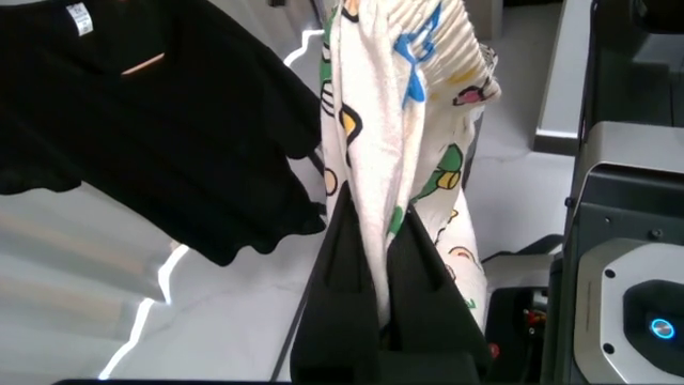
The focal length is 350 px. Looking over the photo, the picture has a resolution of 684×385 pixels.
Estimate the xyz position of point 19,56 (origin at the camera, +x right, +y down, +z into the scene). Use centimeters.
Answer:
(-37.7, -16.3, 40.6)

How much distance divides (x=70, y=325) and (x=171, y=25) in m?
1.135

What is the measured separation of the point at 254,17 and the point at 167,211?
1257 millimetres

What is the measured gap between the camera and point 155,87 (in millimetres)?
480

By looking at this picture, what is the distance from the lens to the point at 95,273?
114.8 cm

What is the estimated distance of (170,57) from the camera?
18.19 inches

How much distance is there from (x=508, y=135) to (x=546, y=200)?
10.96 inches

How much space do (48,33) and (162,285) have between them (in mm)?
1153

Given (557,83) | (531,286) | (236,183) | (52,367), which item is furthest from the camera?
(52,367)

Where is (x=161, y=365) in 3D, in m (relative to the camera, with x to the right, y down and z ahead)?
(-0.627, 0.608, 1.221)

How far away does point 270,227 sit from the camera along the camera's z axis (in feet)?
2.584

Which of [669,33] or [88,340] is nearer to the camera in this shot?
[669,33]

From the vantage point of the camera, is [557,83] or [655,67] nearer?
[655,67]

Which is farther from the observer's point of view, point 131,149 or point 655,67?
point 131,149

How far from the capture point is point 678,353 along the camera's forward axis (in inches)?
10.29

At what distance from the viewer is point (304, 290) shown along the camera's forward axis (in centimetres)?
120.8

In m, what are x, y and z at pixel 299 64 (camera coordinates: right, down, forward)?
(-0.209, -0.694, 1.859)

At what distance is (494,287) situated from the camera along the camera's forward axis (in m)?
0.795

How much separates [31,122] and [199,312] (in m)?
0.979

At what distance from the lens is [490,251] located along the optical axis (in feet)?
3.441

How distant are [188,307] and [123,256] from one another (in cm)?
29.8

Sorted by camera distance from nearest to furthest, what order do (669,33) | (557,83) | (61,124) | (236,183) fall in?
(669,33), (61,124), (236,183), (557,83)

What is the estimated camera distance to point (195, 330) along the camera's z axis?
4.086 ft
